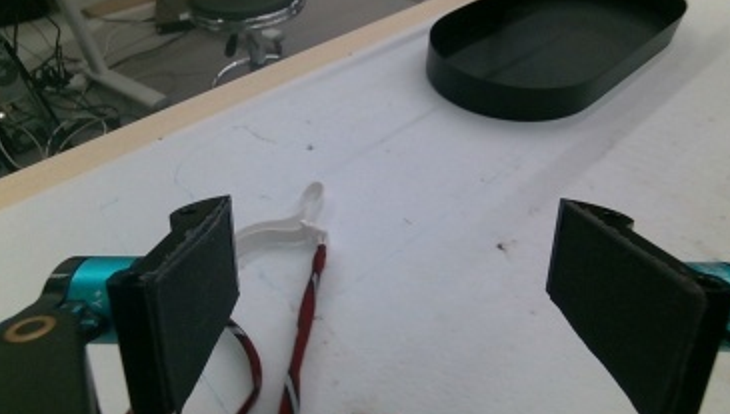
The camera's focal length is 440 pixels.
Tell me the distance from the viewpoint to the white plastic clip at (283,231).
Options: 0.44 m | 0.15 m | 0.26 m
0.26 m
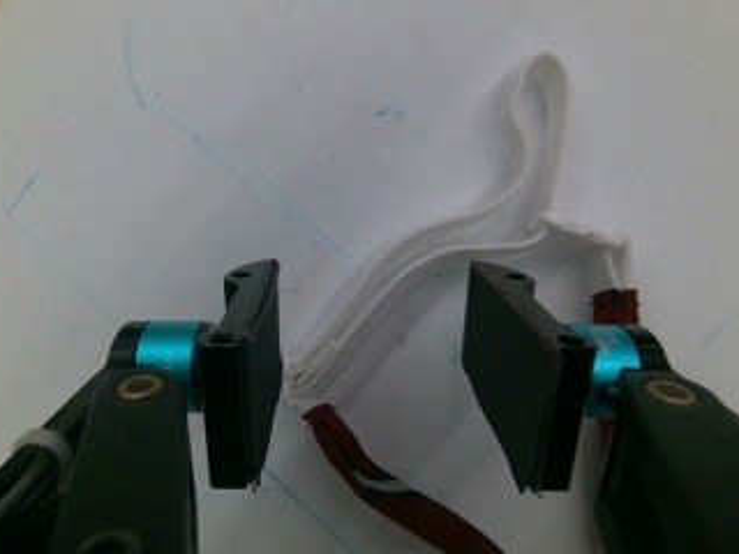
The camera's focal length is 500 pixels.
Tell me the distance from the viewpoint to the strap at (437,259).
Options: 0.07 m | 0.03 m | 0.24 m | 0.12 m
0.12 m
